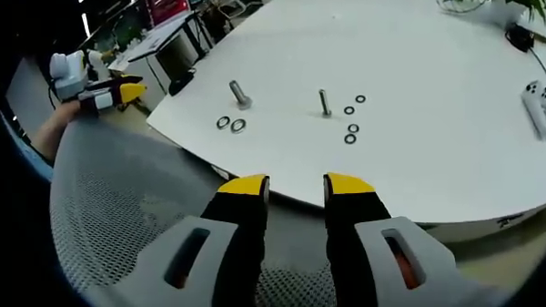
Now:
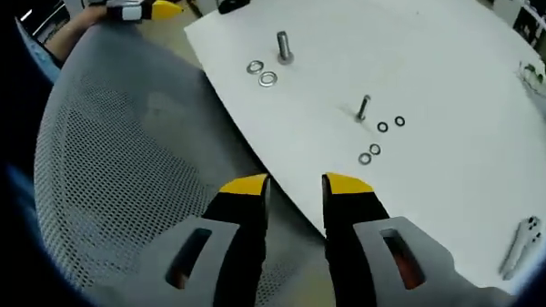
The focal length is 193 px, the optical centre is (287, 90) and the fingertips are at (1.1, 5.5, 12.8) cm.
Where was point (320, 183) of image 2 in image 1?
[322, 182]
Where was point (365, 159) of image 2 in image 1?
[351, 139]
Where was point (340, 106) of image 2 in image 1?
[307, 113]
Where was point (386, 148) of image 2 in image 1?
[362, 124]
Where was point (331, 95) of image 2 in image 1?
[295, 110]
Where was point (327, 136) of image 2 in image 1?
[308, 140]
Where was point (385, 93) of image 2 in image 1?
[337, 86]
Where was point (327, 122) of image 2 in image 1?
[302, 130]
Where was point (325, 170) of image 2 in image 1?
[325, 171]
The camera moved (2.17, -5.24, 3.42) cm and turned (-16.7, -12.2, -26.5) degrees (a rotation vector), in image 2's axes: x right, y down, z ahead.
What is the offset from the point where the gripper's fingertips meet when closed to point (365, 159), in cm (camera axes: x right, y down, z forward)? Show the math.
Same point in image 1: (351, 139)
Lens distortion: too large to triangulate
Estimated depth ≈ 25.5 cm
Right of the camera ≈ 11.6 cm
Down from the camera ≈ 10.2 cm
From the fingertips = (right, down, depth) - fingertips = (11.6, 10.2, 25.5) - (1.1, 5.5, 12.8) = (10.5, 4.7, 12.7) cm
Between the fingers? no
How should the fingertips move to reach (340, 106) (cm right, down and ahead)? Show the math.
Same point in image 1: (307, 113)
Lens distortion: small
Corrected for the turn = (307, 113) rotated by (16.7, 12.2, 26.5) degrees = (349, 75)
Shift in y = 75 - 106 = -31 px
Pixels from centre = 75 - 90 = -15 px
Depth = (focal length * move down - pixels from centre * move ahead) / shift = (193 * (-5.24) - (-15) * 3.42) / (-31) = (-1011.32 - (-51.3)) / (-31) = -960.02 / (-31) = 31.0 cm
Right of the camera ≈ 8.8 cm
Down from the camera ≈ 2.5 cm
From the fingertips = (right, down, depth) - fingertips = (8.8, 2.5, 31.0) - (1.1, 5.5, 12.8) = (7.7, -3.0, 18.2) cm
Between the fingers? no
